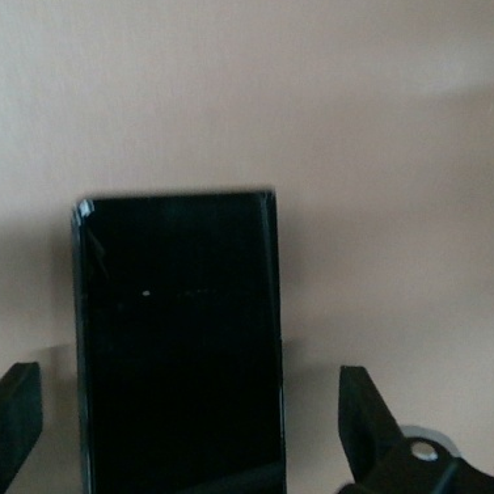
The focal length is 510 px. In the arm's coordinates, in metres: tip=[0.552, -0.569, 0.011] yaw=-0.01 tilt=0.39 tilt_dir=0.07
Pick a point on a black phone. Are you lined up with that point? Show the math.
Black phone: at (181, 338)
Where the gripper would land: (191, 377)
Offset right in the image ≈ -0.004 m
Offset up in the image ≈ 0.015 m
Image right, in the arm's axes = (cos(yaw), sin(yaw)) = (cos(-0.01), sin(-0.01)) = (1.000, -0.010)
Image up, in the arm's axes = (-sin(yaw), cos(yaw)) = (0.010, 1.000)
Move = offset right × image right + offset up × image up = -0.004 × (1.000, -0.010) + 0.015 × (0.010, 1.000) = (-0.004, 0.015) m
Goal = tip + move = (0.552, -0.569) + (-0.004, 0.015) = (0.548, -0.554) m
Length of the move = √((-0.004)² + 0.015²) = 0.016 m
Lined up (within 0.02 m)? 0.016 < 0.02, so yes
